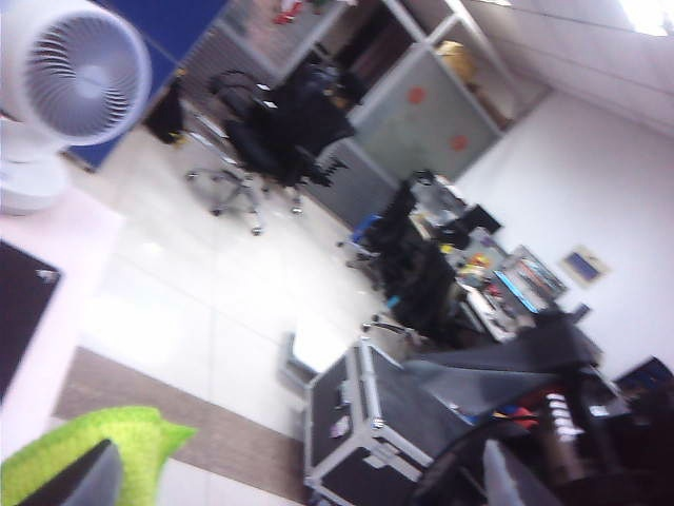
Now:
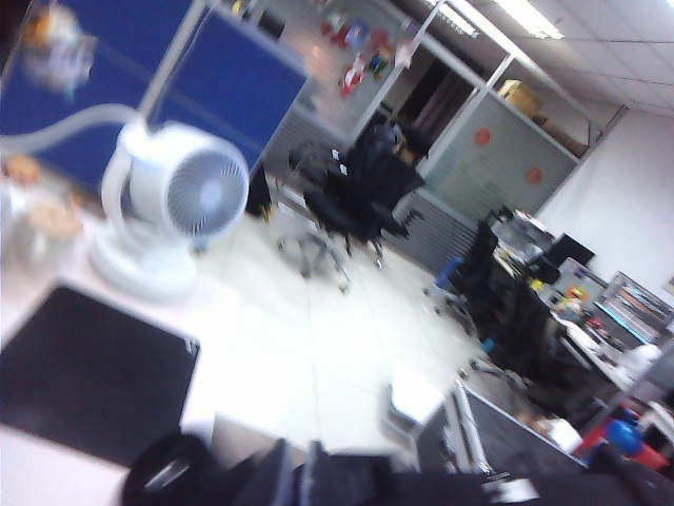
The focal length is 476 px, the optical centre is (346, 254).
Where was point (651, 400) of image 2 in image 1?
hidden
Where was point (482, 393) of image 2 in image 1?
[382, 348]
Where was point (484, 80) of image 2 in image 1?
[425, 35]
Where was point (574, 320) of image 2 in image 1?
[474, 286]
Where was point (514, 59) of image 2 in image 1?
[458, 19]
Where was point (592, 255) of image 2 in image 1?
[498, 226]
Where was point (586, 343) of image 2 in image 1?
[482, 308]
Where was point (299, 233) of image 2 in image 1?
[213, 167]
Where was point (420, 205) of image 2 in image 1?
[345, 156]
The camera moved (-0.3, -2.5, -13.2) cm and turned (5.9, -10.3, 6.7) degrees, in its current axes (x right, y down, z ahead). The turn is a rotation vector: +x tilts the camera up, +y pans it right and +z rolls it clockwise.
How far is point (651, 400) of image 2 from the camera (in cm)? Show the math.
Same point in image 1: hidden, so can't triangulate
Estimated depth ≈ 302.8 cm
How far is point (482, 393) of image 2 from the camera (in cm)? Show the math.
Same point in image 1: (382, 348)
Lens distortion: small
Corrected for the turn = (382, 348) rotated by (-5.9, 10.3, -6.7) degrees = (487, 394)
Disparity in x = 487 - 482 = 5 px, too small to triangulate
Estimated depth ≈ 344.7 cm
